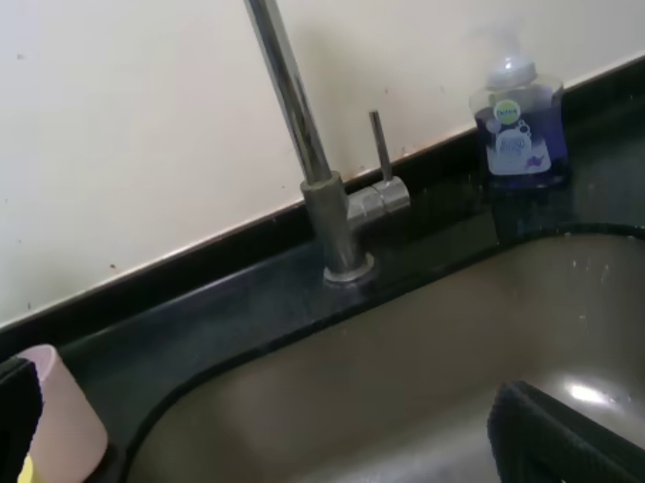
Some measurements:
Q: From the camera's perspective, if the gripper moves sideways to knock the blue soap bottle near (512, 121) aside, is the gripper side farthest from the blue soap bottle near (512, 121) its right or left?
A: Left.
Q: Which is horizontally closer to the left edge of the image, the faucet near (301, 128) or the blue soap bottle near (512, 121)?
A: The faucet.
